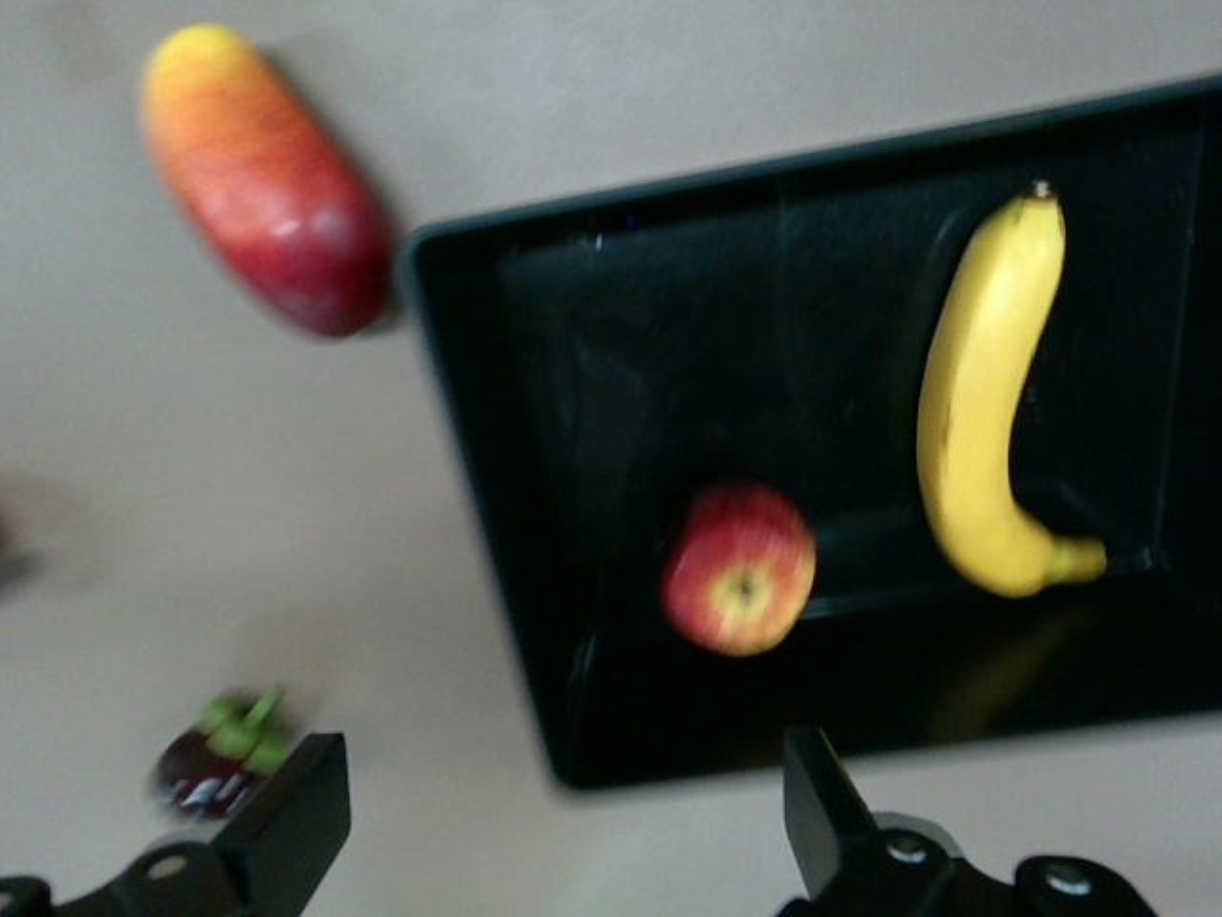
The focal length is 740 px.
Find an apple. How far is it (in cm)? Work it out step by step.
Position in the image: (739, 570)
Edges: (708, 648), (776, 492)
Span in the image = sqrt((776 - 708)^2 + (648 - 492)^2) = 170 px
True span: about 7.7 cm
Depth = focal length * true span / span in the image = 740 * 7.7 / 170 = 33.5 cm
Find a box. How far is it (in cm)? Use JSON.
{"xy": [480, 383], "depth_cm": 28.7}
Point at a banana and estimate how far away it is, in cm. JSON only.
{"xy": [984, 402], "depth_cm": 31.1}
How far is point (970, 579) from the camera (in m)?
0.385
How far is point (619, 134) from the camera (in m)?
0.308
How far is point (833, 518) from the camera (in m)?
0.374
